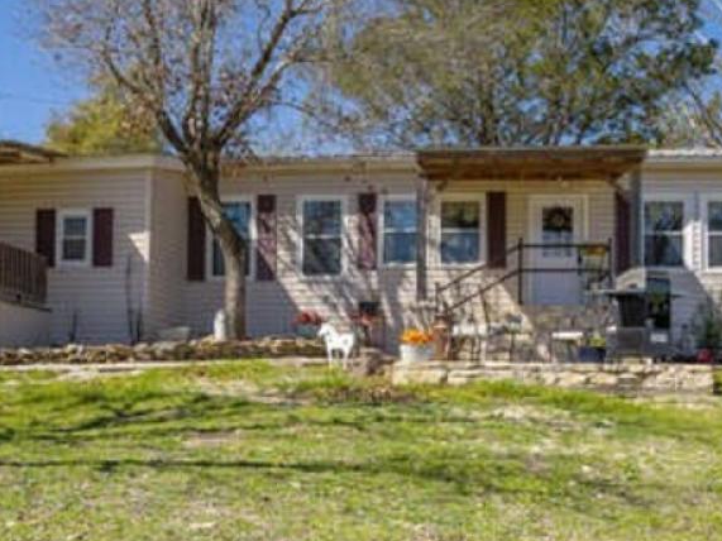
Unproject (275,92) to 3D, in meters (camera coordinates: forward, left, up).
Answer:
(16.90, 1.37, 2.79)

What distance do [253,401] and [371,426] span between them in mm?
1786

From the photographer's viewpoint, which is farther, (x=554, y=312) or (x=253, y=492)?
(x=554, y=312)

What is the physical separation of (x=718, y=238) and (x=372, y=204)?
18.9 ft

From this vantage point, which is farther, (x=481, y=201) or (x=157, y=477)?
(x=481, y=201)

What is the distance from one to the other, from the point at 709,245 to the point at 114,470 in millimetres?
13011

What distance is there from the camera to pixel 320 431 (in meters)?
8.42

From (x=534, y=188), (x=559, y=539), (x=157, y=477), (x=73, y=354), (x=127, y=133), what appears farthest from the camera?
(x=127, y=133)

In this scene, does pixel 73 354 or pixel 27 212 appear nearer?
pixel 73 354

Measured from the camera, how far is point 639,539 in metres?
5.40

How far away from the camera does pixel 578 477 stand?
22.8 feet

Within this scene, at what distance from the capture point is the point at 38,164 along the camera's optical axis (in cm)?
1766

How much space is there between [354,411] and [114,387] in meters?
3.07

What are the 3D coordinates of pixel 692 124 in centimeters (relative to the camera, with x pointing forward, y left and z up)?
(2752, -856, 373)

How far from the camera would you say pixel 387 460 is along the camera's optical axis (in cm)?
728

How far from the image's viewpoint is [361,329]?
16700mm

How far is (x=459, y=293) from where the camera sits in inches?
680

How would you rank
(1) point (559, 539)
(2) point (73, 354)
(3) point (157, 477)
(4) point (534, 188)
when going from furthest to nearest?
(4) point (534, 188) → (2) point (73, 354) → (3) point (157, 477) → (1) point (559, 539)

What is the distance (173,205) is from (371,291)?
12.4 feet

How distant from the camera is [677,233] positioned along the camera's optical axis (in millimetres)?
17431

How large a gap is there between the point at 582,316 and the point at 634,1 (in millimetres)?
12747

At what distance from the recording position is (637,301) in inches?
582

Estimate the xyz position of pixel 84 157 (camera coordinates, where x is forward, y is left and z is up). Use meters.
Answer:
(17.67, 4.63, 1.87)
